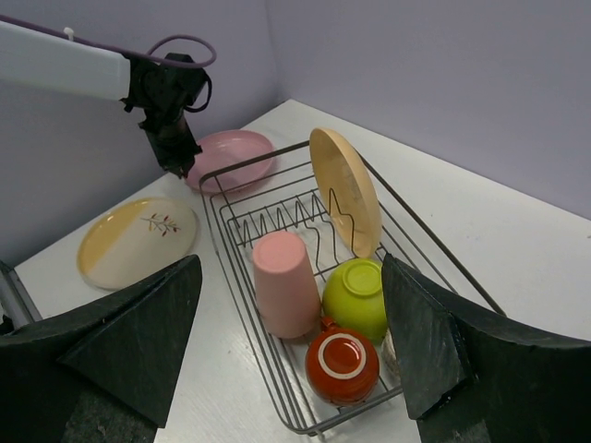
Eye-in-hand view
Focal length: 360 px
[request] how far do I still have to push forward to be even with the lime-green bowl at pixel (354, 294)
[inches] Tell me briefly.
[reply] 5.3 inches in the pointing direction.
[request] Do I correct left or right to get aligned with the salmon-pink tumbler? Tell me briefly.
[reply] My answer: left.
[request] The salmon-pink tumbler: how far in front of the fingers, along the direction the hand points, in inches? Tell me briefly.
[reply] About 4.5 inches.
